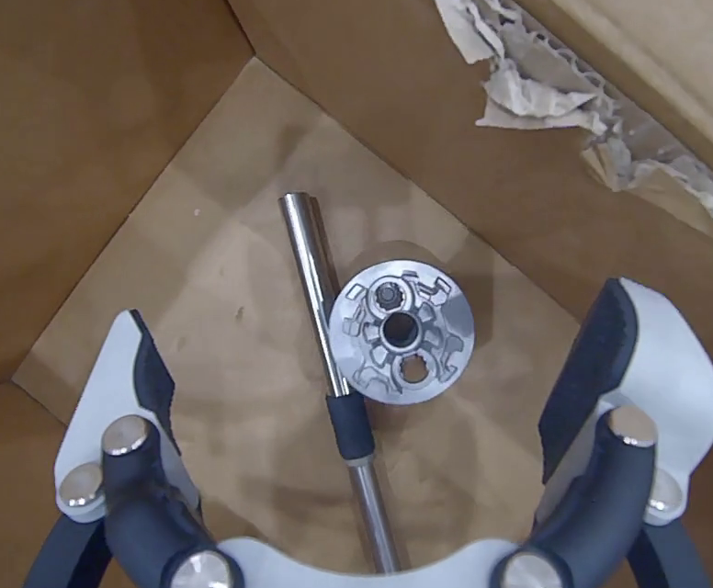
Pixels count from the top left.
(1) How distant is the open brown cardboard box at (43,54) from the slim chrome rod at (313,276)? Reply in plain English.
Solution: Somewhere around 13.1 cm.
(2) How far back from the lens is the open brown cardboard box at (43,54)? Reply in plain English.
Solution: It's 12.3 cm away.
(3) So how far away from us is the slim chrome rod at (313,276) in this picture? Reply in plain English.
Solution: 21.7 cm or so.
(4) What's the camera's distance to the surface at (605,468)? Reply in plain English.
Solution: 6.9 cm or so.
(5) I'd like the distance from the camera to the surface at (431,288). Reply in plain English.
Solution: I'd say 18.3 cm.
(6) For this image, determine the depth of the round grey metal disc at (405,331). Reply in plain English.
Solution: 19.0 cm from the camera.
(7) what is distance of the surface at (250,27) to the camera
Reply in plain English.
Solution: Approximately 18.3 cm.
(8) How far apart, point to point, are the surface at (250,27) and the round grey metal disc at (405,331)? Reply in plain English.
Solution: That's roughly 14.7 cm.
